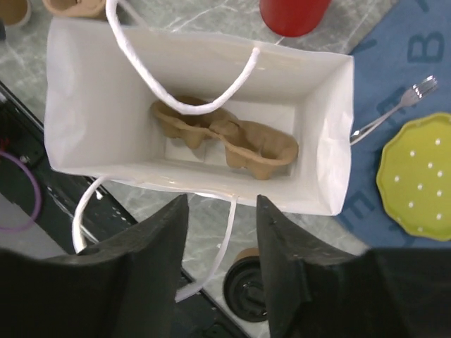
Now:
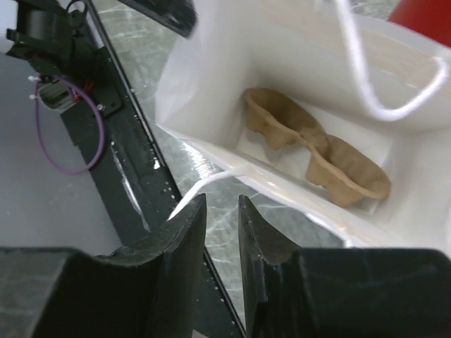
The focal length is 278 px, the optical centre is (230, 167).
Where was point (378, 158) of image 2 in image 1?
[288, 127]
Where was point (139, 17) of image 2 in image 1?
[32, 61]
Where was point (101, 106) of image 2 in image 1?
[24, 158]
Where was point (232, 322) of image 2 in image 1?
[213, 308]
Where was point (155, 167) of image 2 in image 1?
[98, 198]
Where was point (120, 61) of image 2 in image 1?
[29, 109]
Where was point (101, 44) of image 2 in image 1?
[4, 99]
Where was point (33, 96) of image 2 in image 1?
out of view
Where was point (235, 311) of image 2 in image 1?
[212, 298]
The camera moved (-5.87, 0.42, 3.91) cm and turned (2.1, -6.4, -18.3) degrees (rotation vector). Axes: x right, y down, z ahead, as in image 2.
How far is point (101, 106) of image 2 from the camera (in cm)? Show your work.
Match in image 1: (24, 158)
Lens distortion: small
With the camera's turn undone = (24, 158) rotated by (-2.1, 6.4, 18.3) degrees = (79, 113)
Parallax in x = 79 - 101 = -22 px
Pixels from centre = 79 - 230 = -151 px
Depth = (focal length * move right - pixels from centre * move ahead) / parallax = (278 * (-5.87) - (-151) * 3.91) / (-22) = (-1631.86 - (-590.41)) / (-22) = -1041.45 / (-22) = 47.3 cm
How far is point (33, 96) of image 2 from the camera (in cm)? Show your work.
Match in image 1: out of view, so can't triangulate
Depth ≈ 49.3 cm
